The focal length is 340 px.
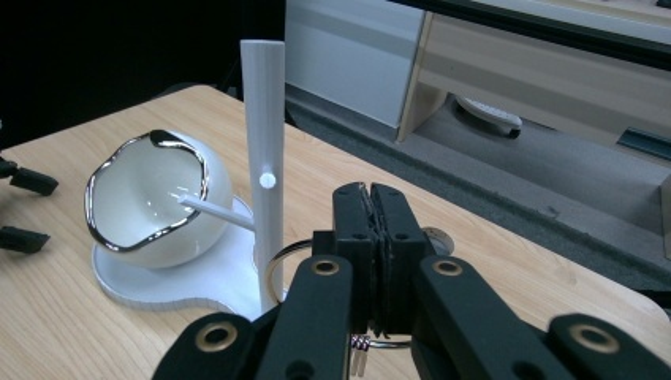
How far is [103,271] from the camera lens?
336 millimetres

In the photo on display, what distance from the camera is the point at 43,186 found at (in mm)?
411

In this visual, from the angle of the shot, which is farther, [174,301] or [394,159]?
[394,159]

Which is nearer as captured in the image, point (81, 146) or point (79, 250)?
point (79, 250)

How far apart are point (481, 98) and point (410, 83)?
1.032ft

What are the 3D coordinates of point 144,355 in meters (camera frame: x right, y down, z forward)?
(-0.163, 0.142, 0.293)

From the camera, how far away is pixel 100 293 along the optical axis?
0.333m

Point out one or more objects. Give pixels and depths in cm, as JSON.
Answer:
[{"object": "silver-rimmed bowl", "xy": [149, 197], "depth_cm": 37.3}]

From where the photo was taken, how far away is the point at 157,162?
1.200 feet

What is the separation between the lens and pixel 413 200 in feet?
1.583

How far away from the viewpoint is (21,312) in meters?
0.312

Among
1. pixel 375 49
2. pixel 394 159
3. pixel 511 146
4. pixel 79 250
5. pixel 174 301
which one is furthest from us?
pixel 511 146

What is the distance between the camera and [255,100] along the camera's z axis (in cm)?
16.6

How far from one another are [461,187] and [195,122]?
1.235m

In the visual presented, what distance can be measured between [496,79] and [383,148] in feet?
1.880

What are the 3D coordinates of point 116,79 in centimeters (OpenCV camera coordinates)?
(-80.4, -41.0, 125.8)

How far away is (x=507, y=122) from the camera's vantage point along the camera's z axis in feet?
6.012
